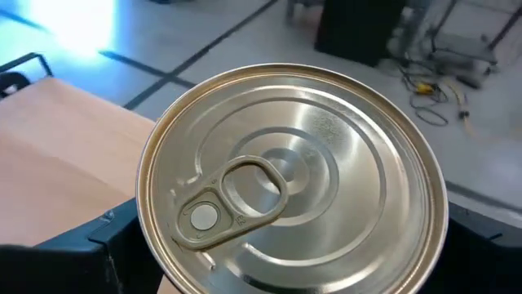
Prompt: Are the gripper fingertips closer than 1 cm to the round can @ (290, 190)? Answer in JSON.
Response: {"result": false}

